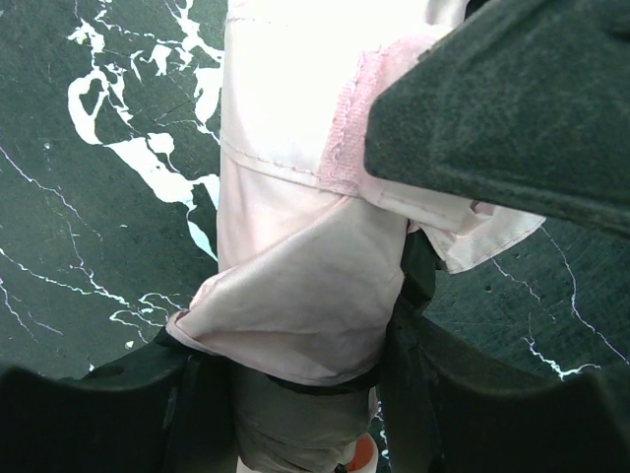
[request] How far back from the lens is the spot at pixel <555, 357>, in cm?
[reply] 16.2 cm
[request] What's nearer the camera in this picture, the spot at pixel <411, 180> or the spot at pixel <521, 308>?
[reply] the spot at pixel <411, 180>
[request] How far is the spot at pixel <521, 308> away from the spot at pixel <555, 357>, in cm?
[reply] 2.7 cm
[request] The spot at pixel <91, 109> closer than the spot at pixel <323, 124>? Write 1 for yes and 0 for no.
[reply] 0
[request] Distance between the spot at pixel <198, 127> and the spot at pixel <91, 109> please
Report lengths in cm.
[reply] 3.3 cm
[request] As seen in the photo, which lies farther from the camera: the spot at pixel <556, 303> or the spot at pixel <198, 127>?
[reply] the spot at pixel <556, 303>
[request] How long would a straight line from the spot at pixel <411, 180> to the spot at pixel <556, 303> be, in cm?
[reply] 12.2 cm
